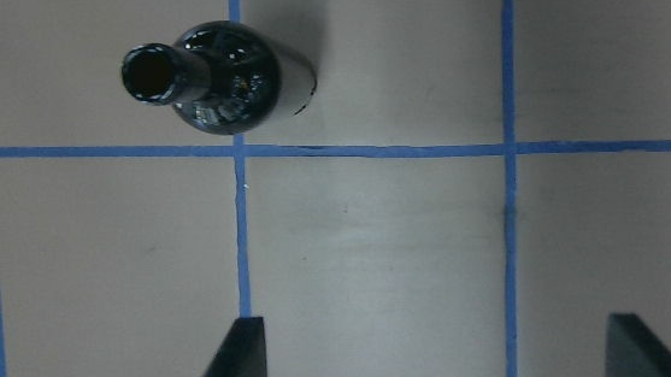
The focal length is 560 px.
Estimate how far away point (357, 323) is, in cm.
50.9
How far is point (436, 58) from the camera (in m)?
0.490
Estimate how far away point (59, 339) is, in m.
0.521
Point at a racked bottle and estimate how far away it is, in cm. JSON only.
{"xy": [225, 77], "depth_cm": 30.9}
